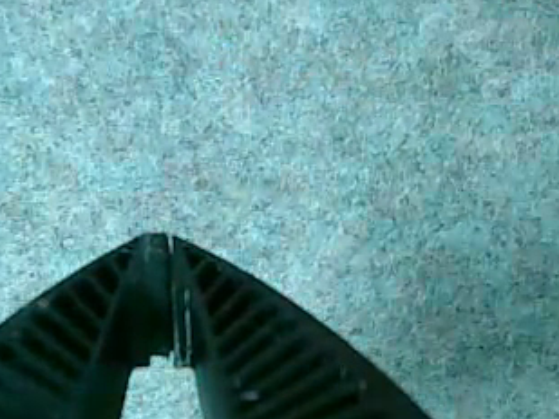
Please tell me the depth of the spot at pixel column 102, row 327 as seen from the camera. (in cm) Leave out the unit.
11.0
Can you tell if the spot at pixel column 40, row 260 is more than 9.4 centimeters away from the camera?
yes
What's the extra depth of the spot at pixel column 532, row 112 beyond the spot at pixel column 189, row 345, in cm? Leave out the unit.
10.9
Which of the spot at pixel column 56, row 8 and the spot at pixel column 201, row 307 is at the front, depth-wise?
spot at pixel column 201, row 307
Depth reading at the spot at pixel column 49, row 125, in cm? Leave out the unit.
21.3
